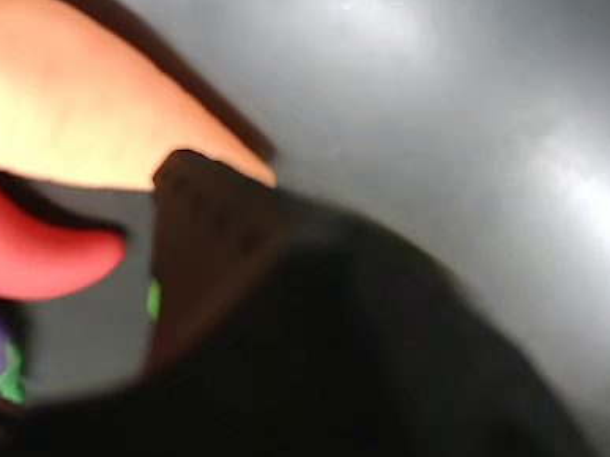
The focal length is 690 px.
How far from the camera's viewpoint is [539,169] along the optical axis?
218mm

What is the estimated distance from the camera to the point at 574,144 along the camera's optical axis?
211 mm

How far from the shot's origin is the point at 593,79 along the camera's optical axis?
0.20 meters

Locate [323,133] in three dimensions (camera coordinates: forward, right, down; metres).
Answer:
(0.214, 0.006, -0.030)

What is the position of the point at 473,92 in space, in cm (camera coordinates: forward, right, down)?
(20.2, 5.3, -4.3)

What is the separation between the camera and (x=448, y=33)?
190 millimetres

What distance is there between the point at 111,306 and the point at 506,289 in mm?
157

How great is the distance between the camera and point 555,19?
0.18m

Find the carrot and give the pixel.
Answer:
(49, 93)

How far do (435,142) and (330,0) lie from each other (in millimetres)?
58

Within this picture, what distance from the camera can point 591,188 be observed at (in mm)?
222

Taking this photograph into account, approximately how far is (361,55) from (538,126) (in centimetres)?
6.3

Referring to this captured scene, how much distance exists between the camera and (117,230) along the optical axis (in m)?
0.24

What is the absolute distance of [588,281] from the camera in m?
0.25

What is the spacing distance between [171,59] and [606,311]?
7.77 inches
